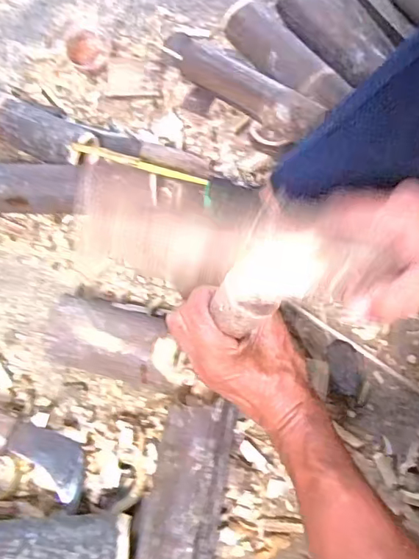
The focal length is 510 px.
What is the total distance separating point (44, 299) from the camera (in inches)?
24.26

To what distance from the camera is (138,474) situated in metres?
0.536

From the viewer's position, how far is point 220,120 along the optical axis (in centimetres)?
74.0

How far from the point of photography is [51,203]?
624 millimetres

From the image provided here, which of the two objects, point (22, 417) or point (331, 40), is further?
point (331, 40)

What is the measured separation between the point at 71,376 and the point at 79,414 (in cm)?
4.5

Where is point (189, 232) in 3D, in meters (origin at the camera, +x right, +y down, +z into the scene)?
(-0.012, -0.029, 0.308)

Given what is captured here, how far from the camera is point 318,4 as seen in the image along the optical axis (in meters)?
0.785

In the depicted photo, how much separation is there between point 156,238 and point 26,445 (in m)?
0.329

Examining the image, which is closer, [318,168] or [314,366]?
[318,168]

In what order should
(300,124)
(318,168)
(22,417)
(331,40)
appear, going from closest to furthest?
(318,168) → (22,417) → (300,124) → (331,40)

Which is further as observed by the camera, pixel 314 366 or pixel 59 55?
pixel 59 55

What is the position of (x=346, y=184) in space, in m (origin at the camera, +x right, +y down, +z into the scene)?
(0.135, -0.093, 0.493)

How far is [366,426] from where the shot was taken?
581 millimetres

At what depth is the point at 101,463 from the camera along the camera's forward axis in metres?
0.541

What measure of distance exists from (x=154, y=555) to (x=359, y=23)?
31.29 inches

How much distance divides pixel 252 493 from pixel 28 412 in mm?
257

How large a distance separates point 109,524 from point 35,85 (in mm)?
606

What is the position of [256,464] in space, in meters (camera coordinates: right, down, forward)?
(0.051, 0.199, 0.552)

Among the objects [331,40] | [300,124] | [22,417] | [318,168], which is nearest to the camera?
[318,168]

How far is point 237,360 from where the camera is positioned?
15.38 inches

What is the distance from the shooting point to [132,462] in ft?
1.765

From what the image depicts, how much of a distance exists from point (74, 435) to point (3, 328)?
157mm
